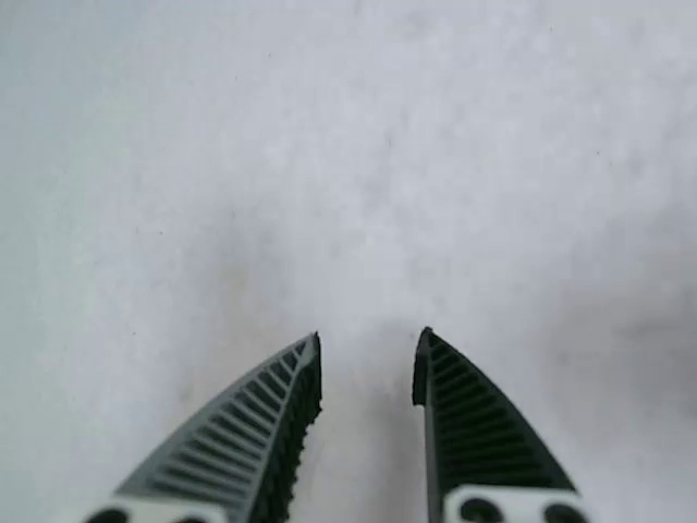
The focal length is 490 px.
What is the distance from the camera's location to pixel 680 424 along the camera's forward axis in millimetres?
110

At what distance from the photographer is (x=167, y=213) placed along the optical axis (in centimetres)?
18.6

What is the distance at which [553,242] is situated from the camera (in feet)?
0.42

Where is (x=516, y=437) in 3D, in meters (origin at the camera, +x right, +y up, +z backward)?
(0.030, -0.031, -0.087)

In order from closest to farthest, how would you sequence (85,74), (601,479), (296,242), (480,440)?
(480,440) → (601,479) → (296,242) → (85,74)

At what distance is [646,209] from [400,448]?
88mm

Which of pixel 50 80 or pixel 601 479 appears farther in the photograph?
pixel 50 80

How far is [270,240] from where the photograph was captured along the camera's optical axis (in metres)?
0.17

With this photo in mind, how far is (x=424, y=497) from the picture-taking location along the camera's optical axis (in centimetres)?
12.7

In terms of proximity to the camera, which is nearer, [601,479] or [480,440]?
[480,440]

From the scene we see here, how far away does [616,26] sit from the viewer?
0.446ft

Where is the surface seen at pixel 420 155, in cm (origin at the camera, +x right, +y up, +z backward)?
(2.2, 3.3, -15.0)

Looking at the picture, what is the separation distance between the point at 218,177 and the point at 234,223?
2.1 centimetres

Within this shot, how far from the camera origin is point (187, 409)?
16.3 cm

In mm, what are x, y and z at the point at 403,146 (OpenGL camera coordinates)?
(17, 36, -154)

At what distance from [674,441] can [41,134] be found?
0.27 meters

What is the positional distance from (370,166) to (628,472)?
106 millimetres

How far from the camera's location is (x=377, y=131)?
15.9 centimetres

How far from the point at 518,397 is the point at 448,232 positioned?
0.157ft

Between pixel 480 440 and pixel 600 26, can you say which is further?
pixel 600 26

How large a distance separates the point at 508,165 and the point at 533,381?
5.9 centimetres

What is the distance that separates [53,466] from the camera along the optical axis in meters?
0.18

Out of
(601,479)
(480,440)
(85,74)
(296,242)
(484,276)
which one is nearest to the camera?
(480,440)
